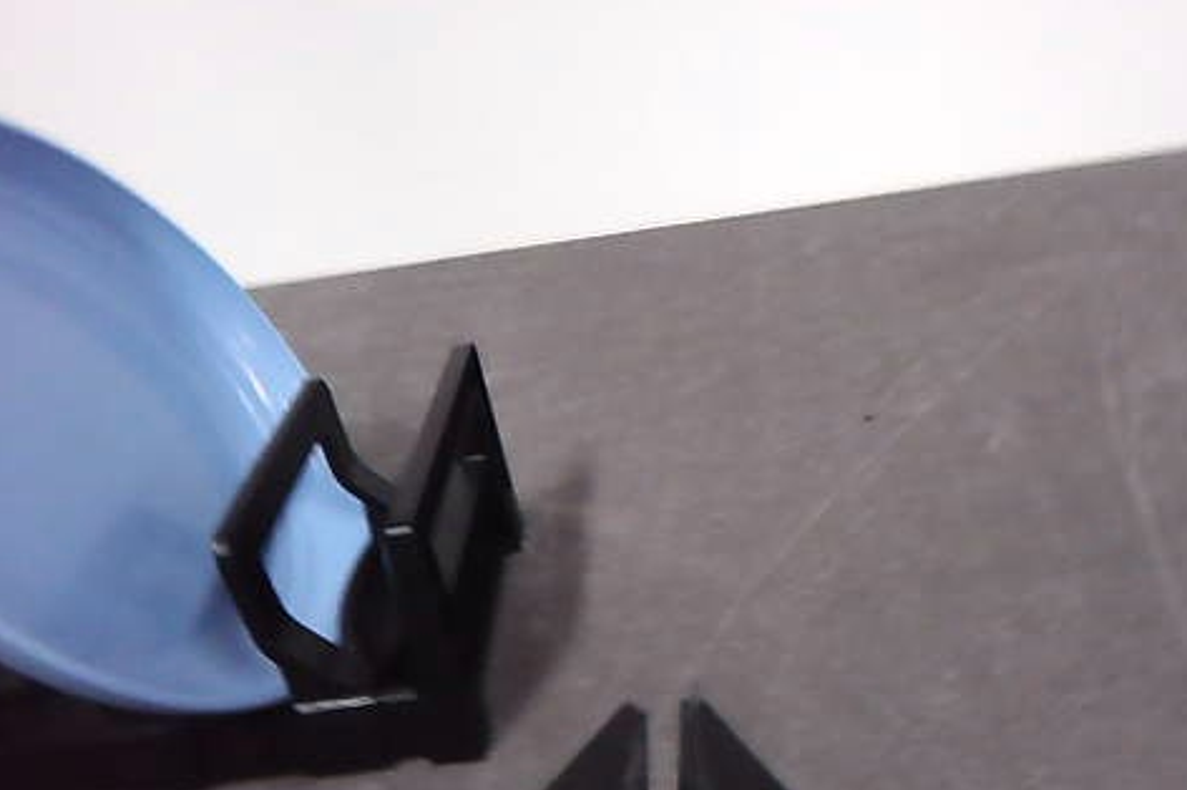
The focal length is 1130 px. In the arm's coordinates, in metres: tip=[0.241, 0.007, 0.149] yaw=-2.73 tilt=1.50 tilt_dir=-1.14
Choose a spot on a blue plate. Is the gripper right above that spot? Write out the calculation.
Blue plate: pixel (49, 408)
Where the gripper would land: below the image
Offset right in the image ~ -0.188 m
Offset up in the image ~ 0.212 m
Image right, in the arm's axes = (cos(yaw), sin(yaw)) = (cos(-2.73), sin(-2.73)) = (-0.916, -0.400)
Image up, in the arm's axes = (-sin(yaw), cos(yaw)) = (0.400, -0.916)
Move = offset right * image right + offset up * image up = -0.188 * (-0.916, -0.400) + 0.212 * (0.400, -0.916) = (0.257, -0.119) m
Goal = tip + move = (0.241, 0.007) + (0.257, -0.119) = (0.498, -0.112) m
Length of the move = sqrt(0.257**2 + (-0.119)**2) = 0.283 m
Lined up (within 0.02 m)? 0.283 >= 0.02, so no
